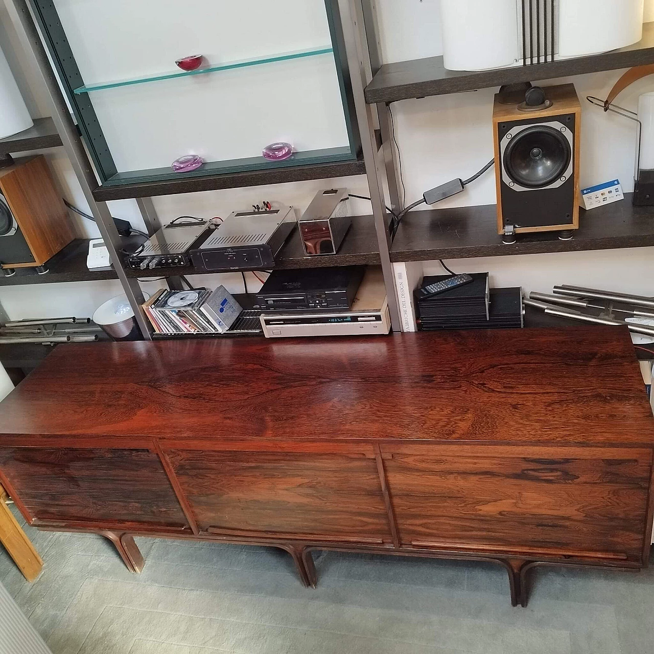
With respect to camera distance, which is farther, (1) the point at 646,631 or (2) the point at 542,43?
(1) the point at 646,631

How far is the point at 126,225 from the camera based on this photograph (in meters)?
2.10

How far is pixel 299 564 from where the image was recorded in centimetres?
184

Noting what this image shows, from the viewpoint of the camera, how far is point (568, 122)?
1430 mm

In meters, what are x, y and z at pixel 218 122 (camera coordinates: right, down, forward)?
(-0.30, -0.57, 1.75)

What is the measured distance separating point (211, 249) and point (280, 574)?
1.02 metres

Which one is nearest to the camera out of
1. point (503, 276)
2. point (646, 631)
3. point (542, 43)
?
point (542, 43)

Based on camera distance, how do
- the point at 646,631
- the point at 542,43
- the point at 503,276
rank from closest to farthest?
the point at 542,43
the point at 646,631
the point at 503,276

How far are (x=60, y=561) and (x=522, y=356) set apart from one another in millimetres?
1685

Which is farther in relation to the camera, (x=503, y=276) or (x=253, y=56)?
(x=503, y=276)

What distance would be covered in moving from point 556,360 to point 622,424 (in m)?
0.27

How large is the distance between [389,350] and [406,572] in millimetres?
674

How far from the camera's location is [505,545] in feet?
5.28

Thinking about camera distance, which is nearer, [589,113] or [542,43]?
[542,43]

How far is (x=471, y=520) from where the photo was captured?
1589mm

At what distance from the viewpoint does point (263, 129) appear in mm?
1733

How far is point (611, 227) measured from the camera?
158 centimetres

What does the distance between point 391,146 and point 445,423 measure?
0.81 meters

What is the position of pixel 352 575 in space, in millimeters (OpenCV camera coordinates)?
(76, 747, 1906)

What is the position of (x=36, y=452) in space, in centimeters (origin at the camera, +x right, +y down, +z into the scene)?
(-85, 36, 184)

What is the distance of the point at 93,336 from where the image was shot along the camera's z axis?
224 cm

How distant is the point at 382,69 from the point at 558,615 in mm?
1511

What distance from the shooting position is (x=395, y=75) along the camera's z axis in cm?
155
